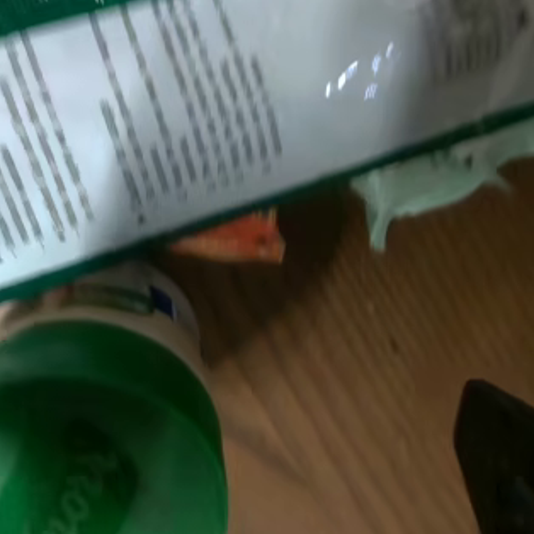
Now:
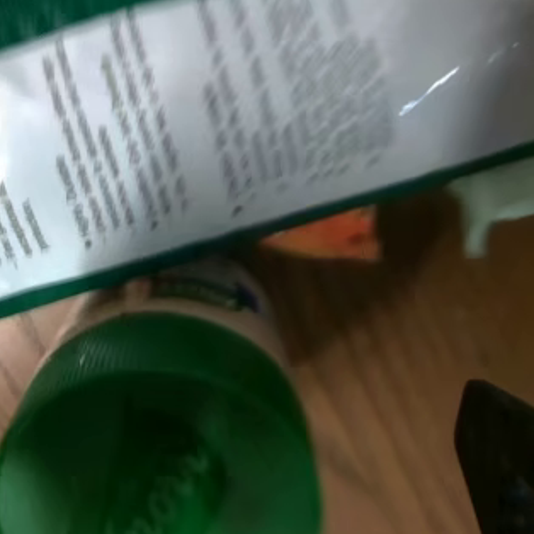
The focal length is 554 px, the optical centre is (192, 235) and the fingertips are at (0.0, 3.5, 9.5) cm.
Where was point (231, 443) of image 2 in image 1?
[140, 442]
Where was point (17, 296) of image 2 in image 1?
out of view
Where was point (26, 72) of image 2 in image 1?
out of view
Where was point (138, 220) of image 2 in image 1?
[46, 232]
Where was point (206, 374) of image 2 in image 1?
[116, 377]
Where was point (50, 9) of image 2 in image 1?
out of view
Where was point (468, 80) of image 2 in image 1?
[350, 90]
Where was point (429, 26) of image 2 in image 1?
[311, 42]
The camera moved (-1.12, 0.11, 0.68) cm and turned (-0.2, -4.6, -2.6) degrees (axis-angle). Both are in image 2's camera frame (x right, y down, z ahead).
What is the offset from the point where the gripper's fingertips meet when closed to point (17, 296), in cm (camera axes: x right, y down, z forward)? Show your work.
Same point in image 1: out of view, so can't triangulate
Estimated depth ≈ 12.5 cm
Right of the camera = (x − centre x) × depth ÷ focal length = (17 − 192) × 12.5 ÷ 554 = -3.9 cm
Down from the camera = (y − centre y) × depth ÷ focal length = (296 − 235) × 12.5 ÷ 554 = 1.4 cm
Offset = (right, down, depth) − fingertips = (-3.9, 1.4, 12.5) − (0.0, 3.5, 9.5) = (-3.9, -2.1, 3.0) cm
Between the fingers? no
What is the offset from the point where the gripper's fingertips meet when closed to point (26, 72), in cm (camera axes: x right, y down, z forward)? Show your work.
Same point in image 1: out of view, so can't triangulate
Estimated depth ≈ 11.2 cm
Right of the camera = (x − centre x) × depth ÷ focal length = (26 − 192) × 11.2 ÷ 554 = -3.4 cm
Down from the camera = (y − centre y) × depth ÷ focal length = (72 − 235) × 11.2 ÷ 554 = -3.3 cm
Offset = (right, down, depth) − fingertips = (-3.4, -3.3, 11.2) − (0.0, 3.5, 9.5) = (-3.4, -6.8, 1.7) cm
Between the fingers? no
